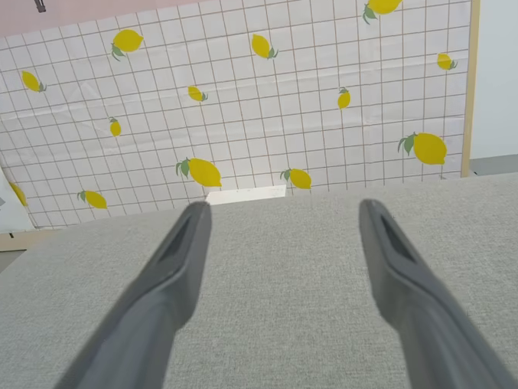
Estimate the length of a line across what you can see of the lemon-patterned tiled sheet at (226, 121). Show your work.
Real size ~ 46.4 cm
Edge pixels: (211, 0), (235, 188)
Apparent size = sqrt((235 - 211)**2 + (188 - 0)**2) = 190 px
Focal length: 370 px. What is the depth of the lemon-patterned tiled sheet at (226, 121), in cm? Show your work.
Depth = focal length * real size / apparent size = 370 * 46.4 / 190 = 90.4 cm
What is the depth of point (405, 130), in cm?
92.0
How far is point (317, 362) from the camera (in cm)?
24.4
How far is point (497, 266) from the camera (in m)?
0.29
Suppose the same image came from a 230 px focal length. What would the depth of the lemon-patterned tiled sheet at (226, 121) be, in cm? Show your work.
Depth = focal length * real size / apparent size = 230 * 46.4 / 190 = 56.2 cm
